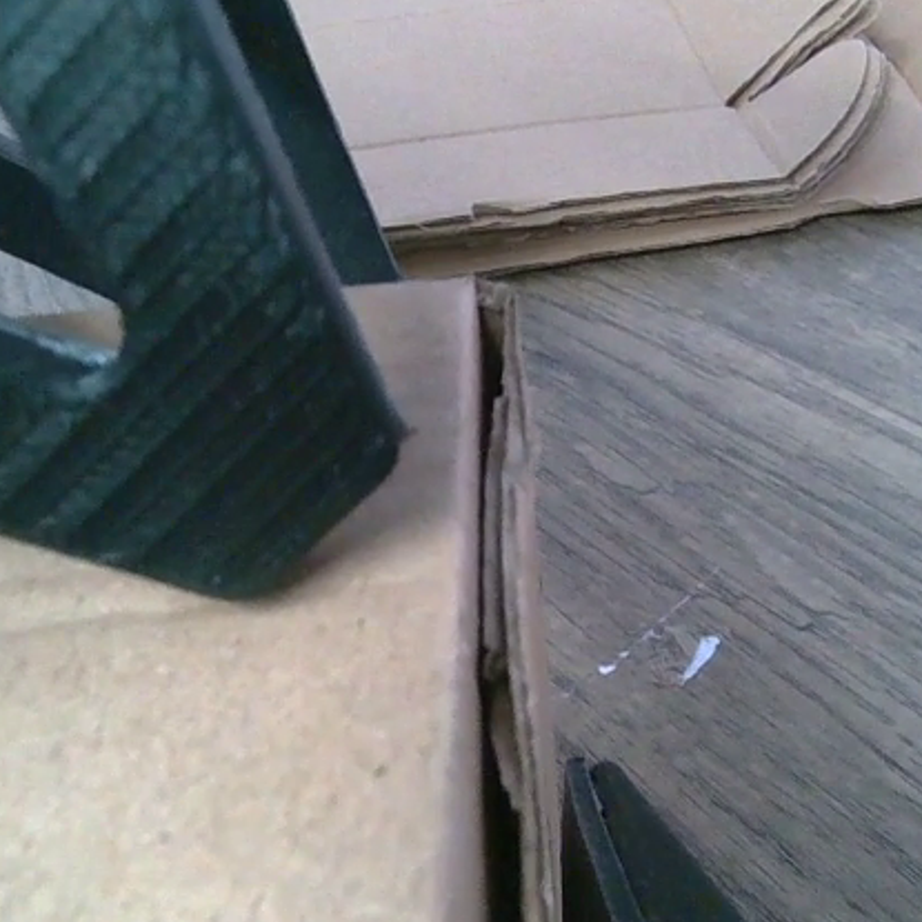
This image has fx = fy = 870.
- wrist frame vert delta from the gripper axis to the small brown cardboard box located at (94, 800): Up: 0.034 m
